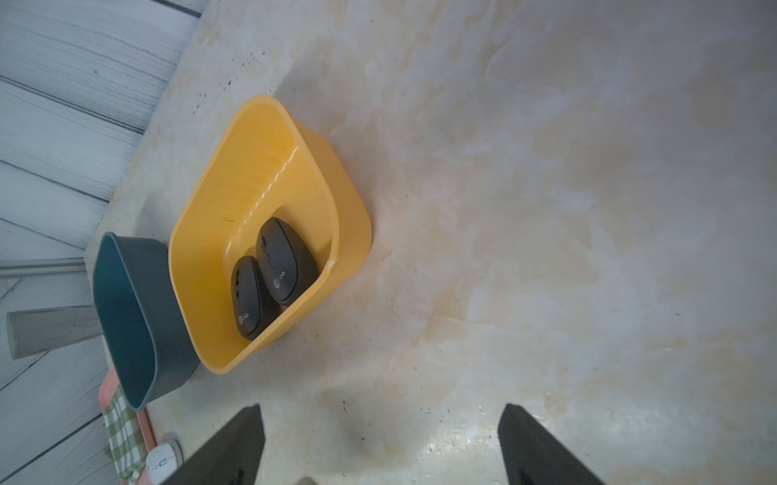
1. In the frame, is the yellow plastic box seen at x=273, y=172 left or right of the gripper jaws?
left
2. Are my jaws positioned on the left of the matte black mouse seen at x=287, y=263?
No.
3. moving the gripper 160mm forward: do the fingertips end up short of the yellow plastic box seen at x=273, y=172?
Yes.
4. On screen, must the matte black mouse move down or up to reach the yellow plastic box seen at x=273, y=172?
up
